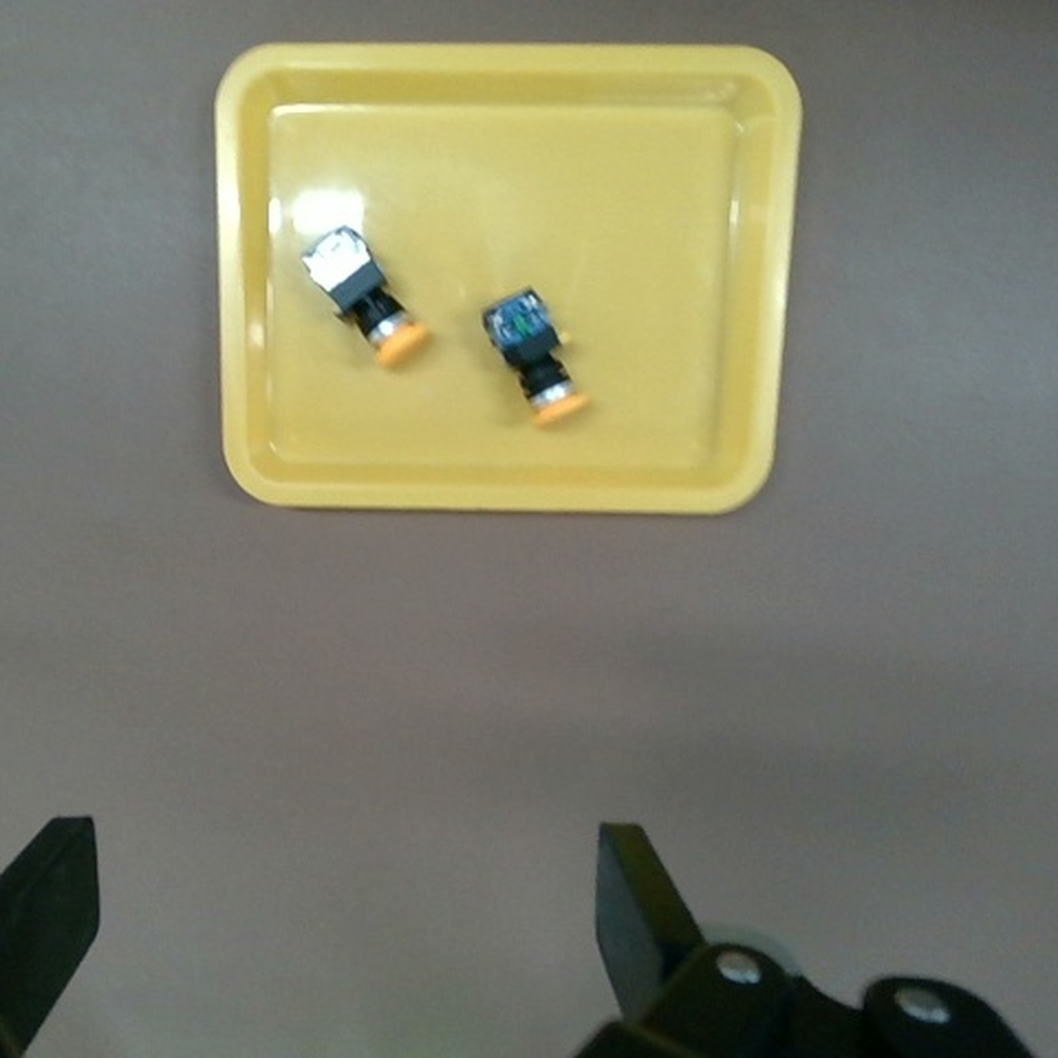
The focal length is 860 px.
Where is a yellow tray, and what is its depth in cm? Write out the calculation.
Pixel: (505, 87)
Edge pixels: (218, 273), (787, 281)
Size in pixels = sqrt((787 - 218)**2 + (281 - 273)**2) = 569 px
True size ~ 33.9 cm
Depth = focal length * true size / size in pixels = 860 * 33.9 / 569 = 51.2 cm
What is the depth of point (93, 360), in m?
0.542
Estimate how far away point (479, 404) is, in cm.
54.3
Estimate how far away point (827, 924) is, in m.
0.592
